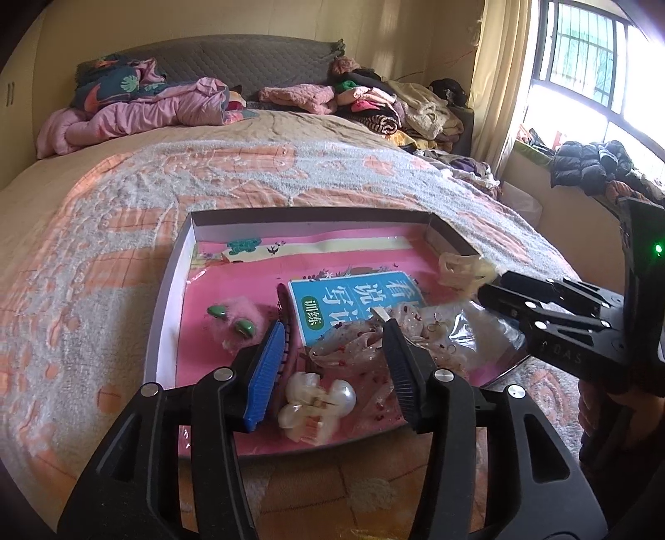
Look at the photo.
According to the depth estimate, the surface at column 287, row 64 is 142.0cm from the camera.
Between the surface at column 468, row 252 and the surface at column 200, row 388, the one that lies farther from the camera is the surface at column 468, row 252.
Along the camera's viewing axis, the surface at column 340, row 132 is 94.3cm out.
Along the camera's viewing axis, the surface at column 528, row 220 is 126.1cm out.
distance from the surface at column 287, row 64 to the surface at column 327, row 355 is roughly 200.2cm
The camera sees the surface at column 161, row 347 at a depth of 12.5cm.
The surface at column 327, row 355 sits 14.5cm from the camera.
